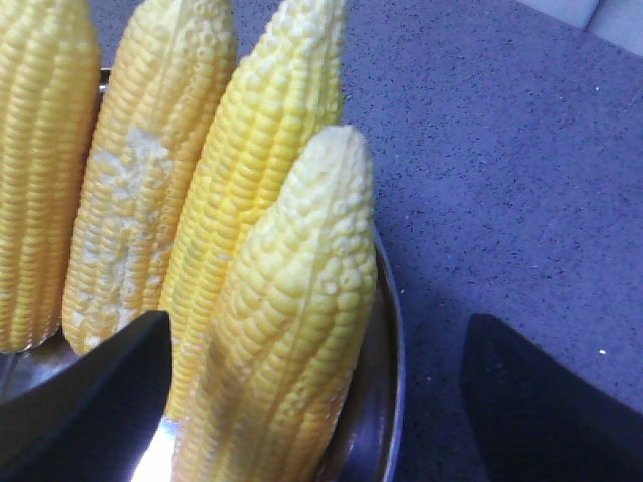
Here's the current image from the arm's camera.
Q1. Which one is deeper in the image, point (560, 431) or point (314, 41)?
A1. point (314, 41)

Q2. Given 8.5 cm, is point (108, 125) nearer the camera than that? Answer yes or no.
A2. no

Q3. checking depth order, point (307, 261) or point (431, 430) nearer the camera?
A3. point (307, 261)

